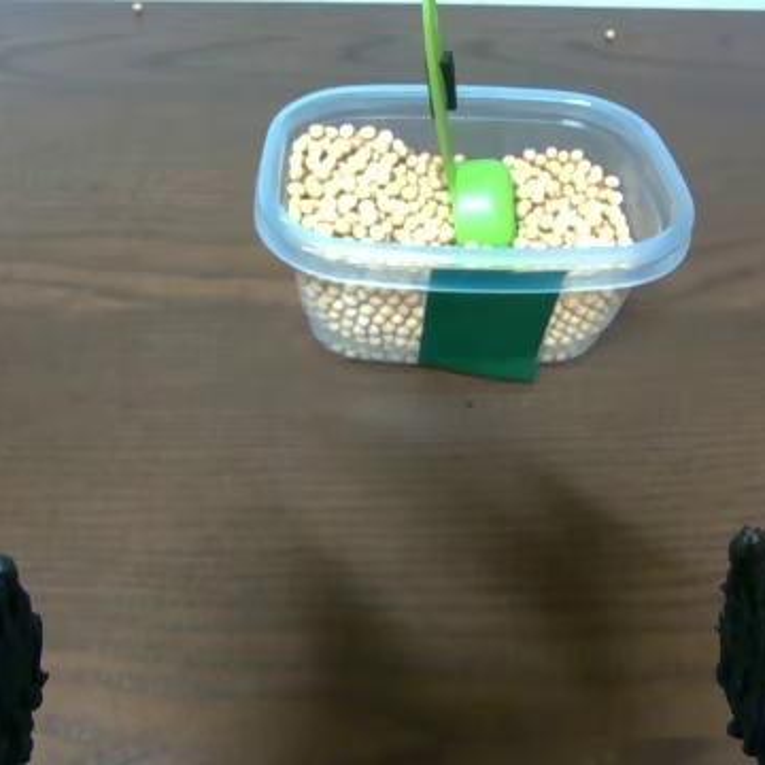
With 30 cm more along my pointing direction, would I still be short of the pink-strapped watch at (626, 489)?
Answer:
No pink-strapped watch in view, so I can't say.
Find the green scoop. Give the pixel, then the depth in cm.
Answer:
(481, 202), 27.9 cm
